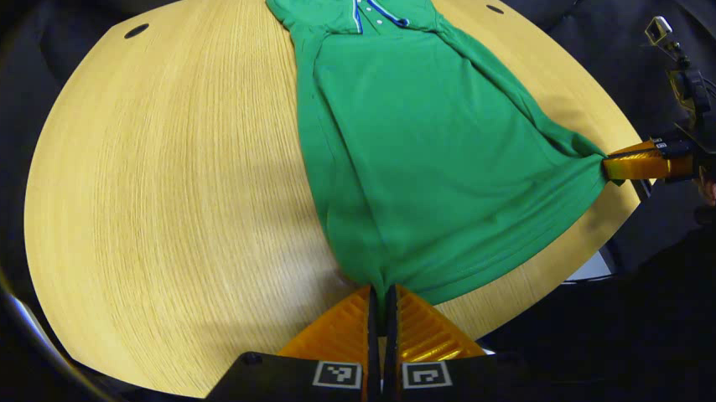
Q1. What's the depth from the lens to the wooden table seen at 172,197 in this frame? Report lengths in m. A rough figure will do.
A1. Looking through the camera, the wooden table seen at 172,197 is about 0.18 metres away.

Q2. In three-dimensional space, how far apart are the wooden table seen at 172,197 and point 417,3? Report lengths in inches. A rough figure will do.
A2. As the crow flies, the wooden table seen at 172,197 to point 417,3 is 20 inches.

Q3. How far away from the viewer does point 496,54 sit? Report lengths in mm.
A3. Point 496,54 lies at roughly 328 millimetres from the camera.

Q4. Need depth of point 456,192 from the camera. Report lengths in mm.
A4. The range from the camera to point 456,192 is 208 millimetres.

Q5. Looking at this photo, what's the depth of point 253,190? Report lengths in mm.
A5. Looking through the camera, point 253,190 is about 190 millimetres away.

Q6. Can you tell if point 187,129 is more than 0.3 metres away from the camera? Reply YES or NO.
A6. NO

